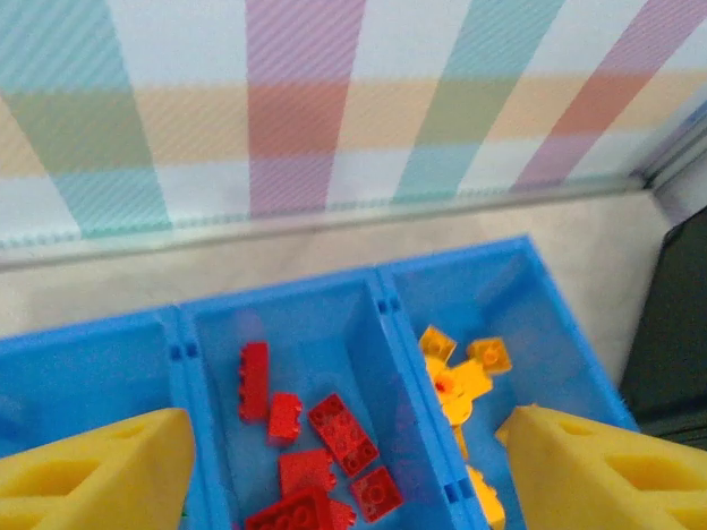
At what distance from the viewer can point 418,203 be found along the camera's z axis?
0.570 metres

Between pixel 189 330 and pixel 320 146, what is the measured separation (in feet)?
0.749

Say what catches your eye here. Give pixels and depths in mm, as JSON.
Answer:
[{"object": "red legos", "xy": [343, 434], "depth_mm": 379}]

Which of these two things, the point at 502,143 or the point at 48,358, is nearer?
the point at 48,358

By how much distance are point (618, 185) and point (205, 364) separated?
63.6 cm

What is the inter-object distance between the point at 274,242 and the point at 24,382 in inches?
10.00

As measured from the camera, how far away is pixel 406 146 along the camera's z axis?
480 millimetres

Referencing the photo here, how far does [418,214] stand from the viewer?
562mm

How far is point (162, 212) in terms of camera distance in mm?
463

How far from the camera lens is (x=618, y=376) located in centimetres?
48.3

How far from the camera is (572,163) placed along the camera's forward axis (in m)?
0.601

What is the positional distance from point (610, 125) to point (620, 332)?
25.3 centimetres

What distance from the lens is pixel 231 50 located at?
1.086 ft

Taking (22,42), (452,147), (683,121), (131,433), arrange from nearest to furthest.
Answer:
(131,433) → (22,42) → (452,147) → (683,121)

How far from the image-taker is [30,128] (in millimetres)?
339

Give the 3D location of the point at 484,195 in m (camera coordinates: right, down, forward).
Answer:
(0.176, -0.094, 0.600)

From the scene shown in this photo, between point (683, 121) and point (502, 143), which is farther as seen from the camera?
point (683, 121)

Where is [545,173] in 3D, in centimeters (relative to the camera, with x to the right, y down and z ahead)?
(26.0, -12.4, 60.5)
